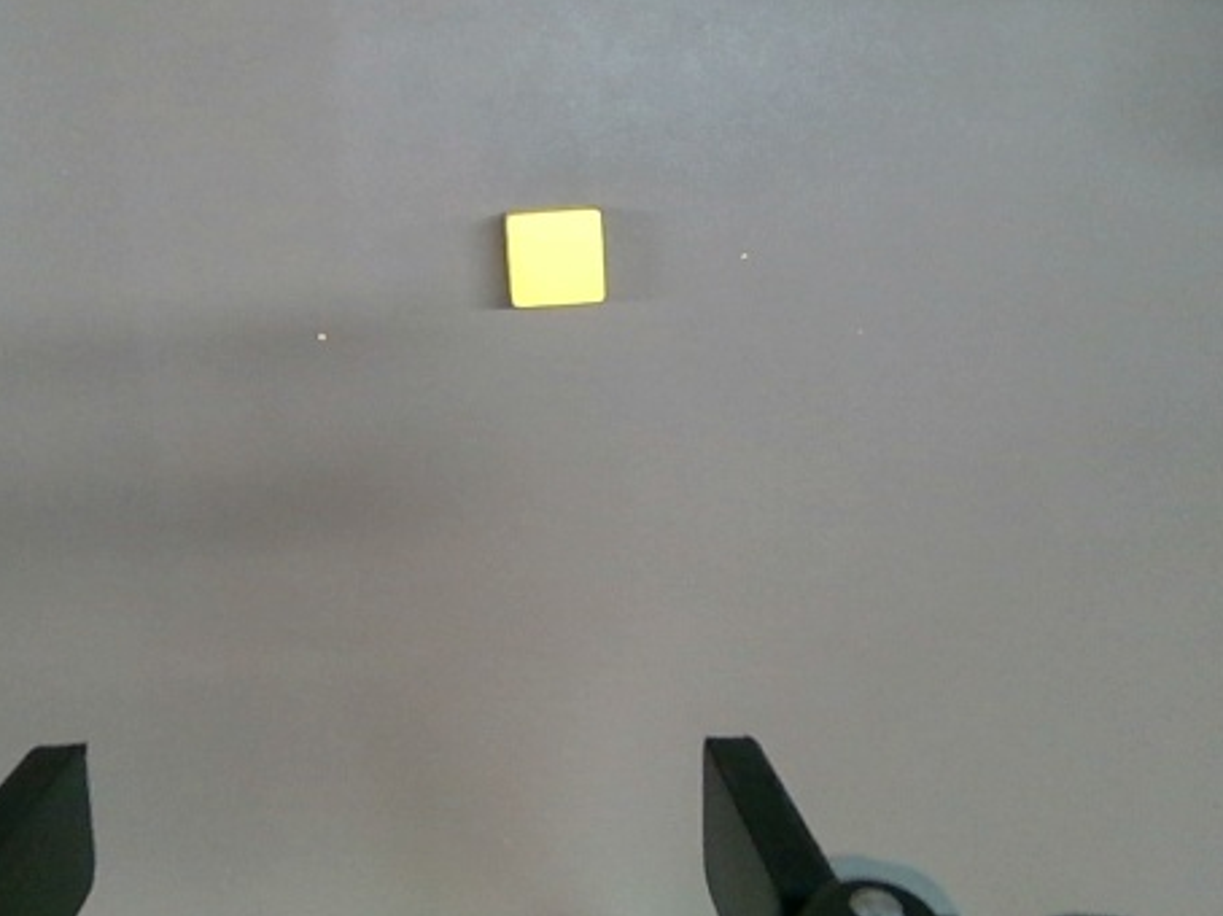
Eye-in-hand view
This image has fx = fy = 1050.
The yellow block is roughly 5.0 centimeters across.
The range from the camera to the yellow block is 55.5 centimeters.
